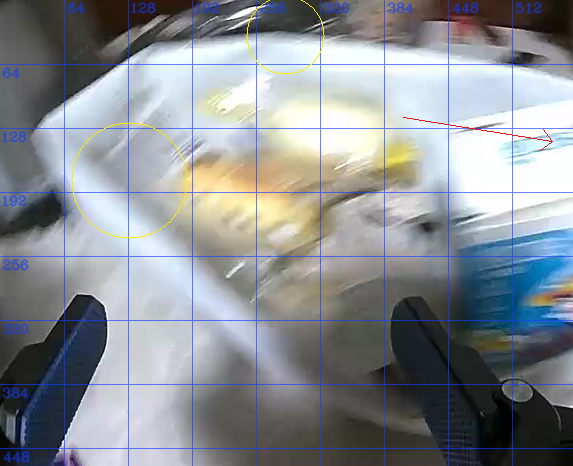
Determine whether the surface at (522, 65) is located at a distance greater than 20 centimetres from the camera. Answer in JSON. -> {"value": true}
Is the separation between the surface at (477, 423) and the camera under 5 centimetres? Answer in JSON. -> {"value": false}
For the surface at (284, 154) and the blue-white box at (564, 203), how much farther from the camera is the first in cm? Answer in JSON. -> {"value_cm": 8.7}
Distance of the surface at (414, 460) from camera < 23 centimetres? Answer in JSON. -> {"value": true}
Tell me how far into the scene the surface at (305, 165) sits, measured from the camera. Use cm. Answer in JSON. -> {"value_cm": 20.0}
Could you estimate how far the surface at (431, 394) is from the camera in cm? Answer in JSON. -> {"value_cm": 9.1}
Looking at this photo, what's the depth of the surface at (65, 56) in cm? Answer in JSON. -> {"value_cm": 27.9}
